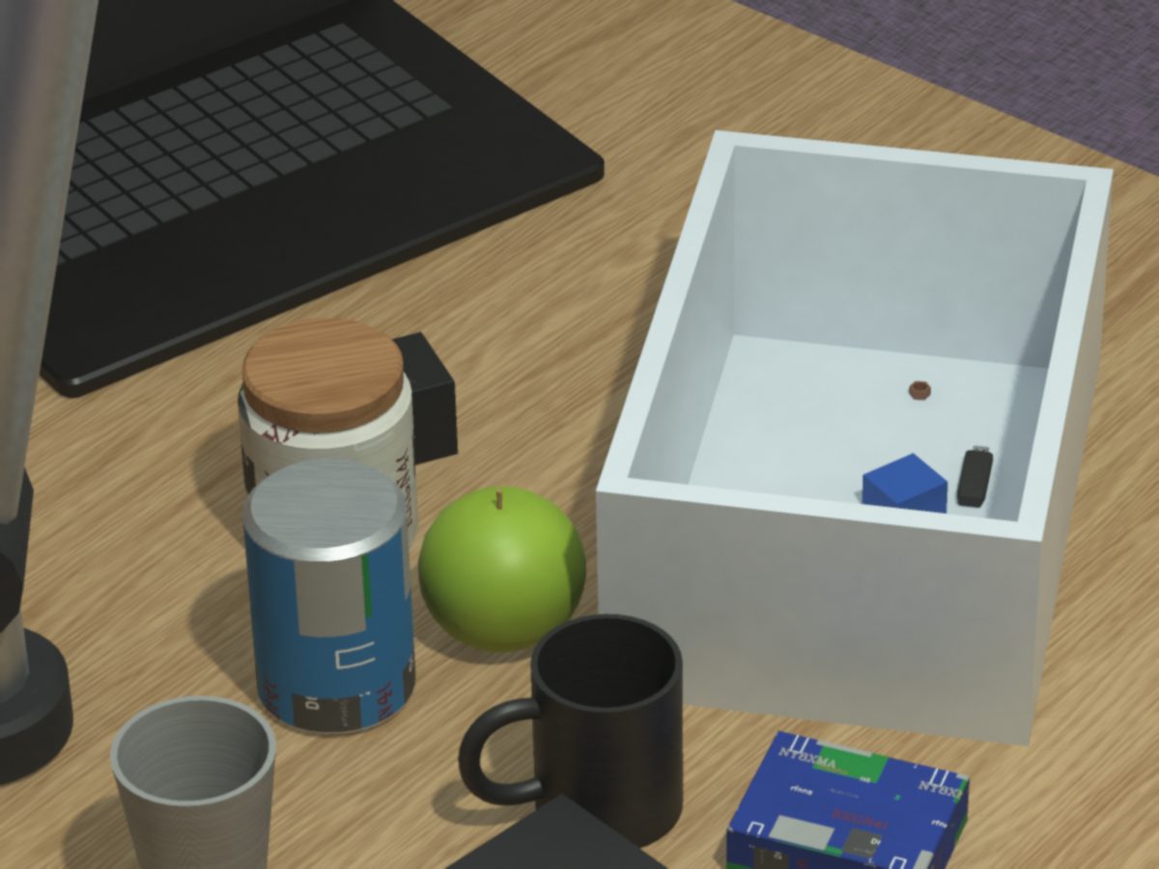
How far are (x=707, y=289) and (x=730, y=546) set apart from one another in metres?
0.22

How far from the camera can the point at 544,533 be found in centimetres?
195.8

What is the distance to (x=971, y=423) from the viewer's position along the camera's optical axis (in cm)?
212.5

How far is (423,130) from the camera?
91.80 inches

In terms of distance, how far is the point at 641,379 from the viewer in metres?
1.96

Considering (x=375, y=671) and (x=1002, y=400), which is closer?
(x=375, y=671)

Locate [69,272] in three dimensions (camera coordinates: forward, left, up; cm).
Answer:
(222.9, 26.9, 8.5)

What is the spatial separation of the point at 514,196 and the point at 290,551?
17.45 inches

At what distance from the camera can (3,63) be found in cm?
171.0

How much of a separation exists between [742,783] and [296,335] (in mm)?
310

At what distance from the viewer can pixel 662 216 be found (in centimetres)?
228.2

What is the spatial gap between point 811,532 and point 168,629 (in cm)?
32.8

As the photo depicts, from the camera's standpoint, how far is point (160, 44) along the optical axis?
2.38 m

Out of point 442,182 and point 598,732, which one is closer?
point 598,732

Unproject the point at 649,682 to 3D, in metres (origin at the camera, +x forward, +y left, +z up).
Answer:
(1.897, -0.031, -0.111)

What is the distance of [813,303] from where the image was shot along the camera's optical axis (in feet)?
7.11

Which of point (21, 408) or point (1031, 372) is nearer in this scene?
point (21, 408)
